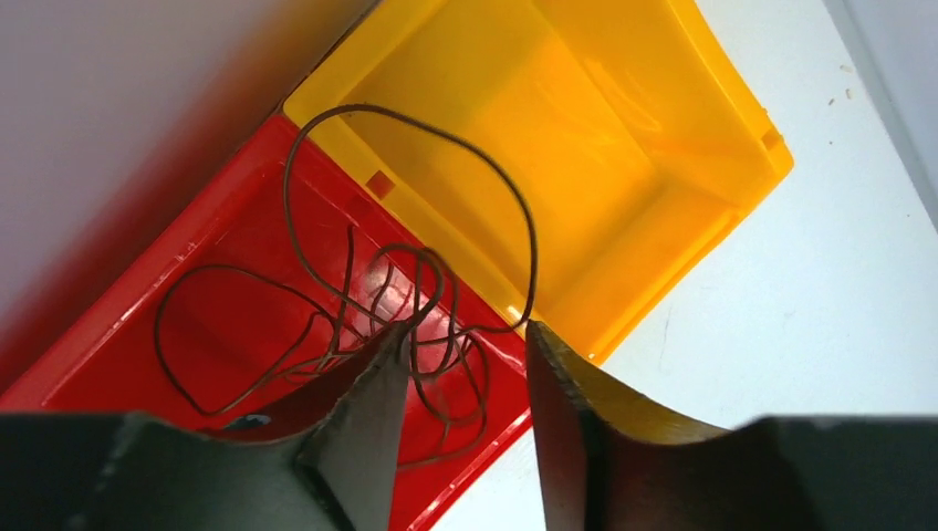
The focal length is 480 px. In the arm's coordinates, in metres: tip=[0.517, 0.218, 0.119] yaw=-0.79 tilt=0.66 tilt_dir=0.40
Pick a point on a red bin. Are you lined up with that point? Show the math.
Red bin: at (221, 254)
Going straight down, the gripper lands at: (454, 305)
Error right in the image: about -0.088 m
Error up in the image: about 0.007 m
Image right, in the arm's axes = (cos(yaw), sin(yaw)) = (cos(-0.79), sin(-0.79)) = (0.704, -0.710)
Image up, in the arm's axes = (-sin(yaw), cos(yaw)) = (0.710, 0.704)
Move = error right * image right + error up * image up = -0.088 * (0.704, -0.710) + 0.007 * (0.710, 0.704) = (-0.057, 0.067) m
New position = tip + move = (0.517, 0.218) + (-0.057, 0.067) = (0.460, 0.285) m
Length of the move = sqrt((-0.057)^2 + 0.067^2) = 0.088 m
Lined up (within 0.02 m)? 0.088 >= 0.02, so no
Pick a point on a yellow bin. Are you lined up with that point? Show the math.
Yellow bin: at (619, 144)
Going straight down, the gripper lands at: (454, 305)
Error right in the image: about 0.100 m
Error up in the image: about 0.053 m
Image right, in the arm's axes = (cos(yaw), sin(yaw)) = (cos(-0.79), sin(-0.79)) = (0.704, -0.710)
Image up, in the arm's axes = (-sin(yaw), cos(yaw)) = (0.710, 0.704)
Move = error right * image right + error up * image up = 0.100 * (0.704, -0.710) + 0.053 * (0.710, 0.704) = (0.108, -0.034) m
New position = tip + move = (0.517, 0.218) + (0.108, -0.034) = (0.625, 0.184) m
Length of the move = sqrt(0.108^2 + (-0.034)^2) = 0.113 m
Lined up (within 0.02 m)? 0.113 >= 0.02, so no
